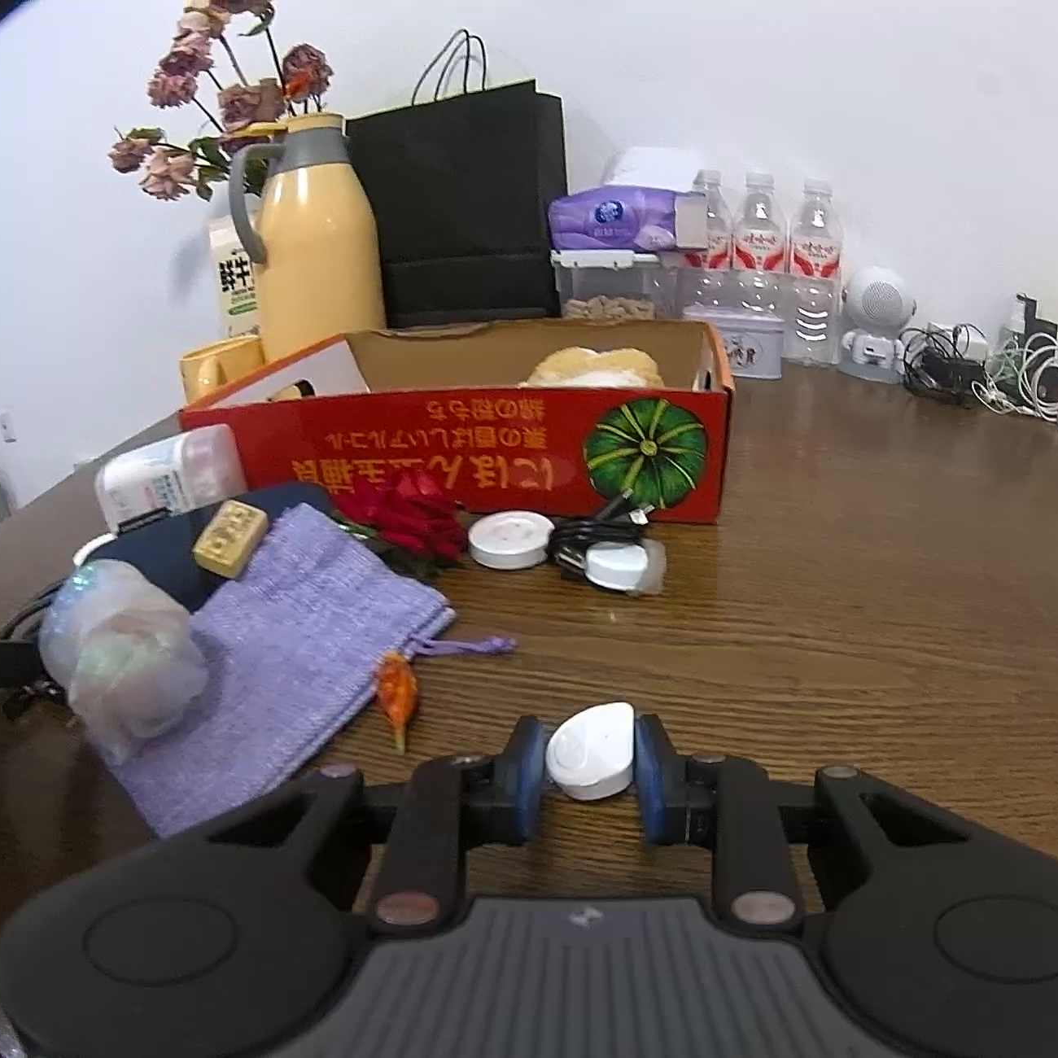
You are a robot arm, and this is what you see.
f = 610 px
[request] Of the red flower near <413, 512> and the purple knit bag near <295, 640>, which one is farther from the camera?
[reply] red flower
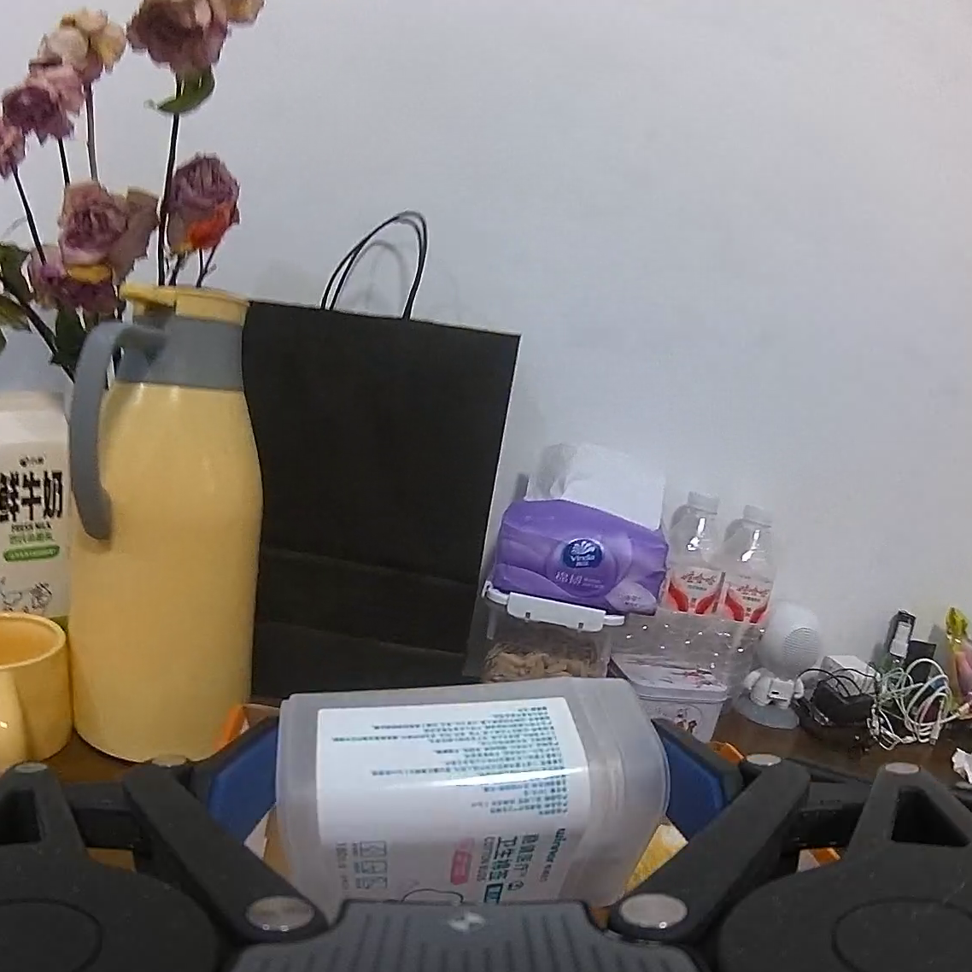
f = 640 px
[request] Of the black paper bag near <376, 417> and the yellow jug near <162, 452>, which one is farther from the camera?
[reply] black paper bag
